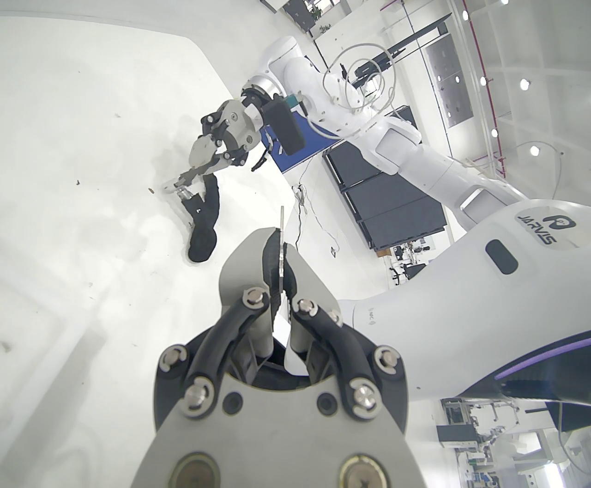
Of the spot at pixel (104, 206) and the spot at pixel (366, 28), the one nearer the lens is the spot at pixel (104, 206).
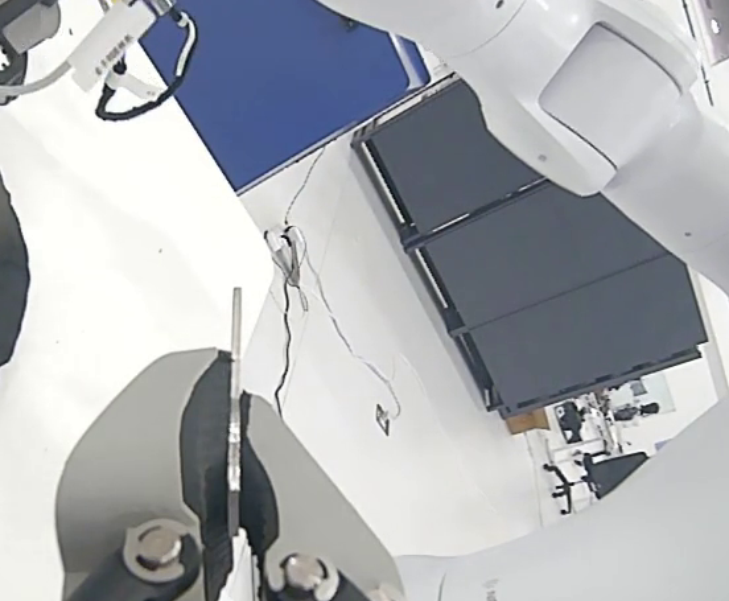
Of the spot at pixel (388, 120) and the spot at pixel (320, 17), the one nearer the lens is the spot at pixel (320, 17).
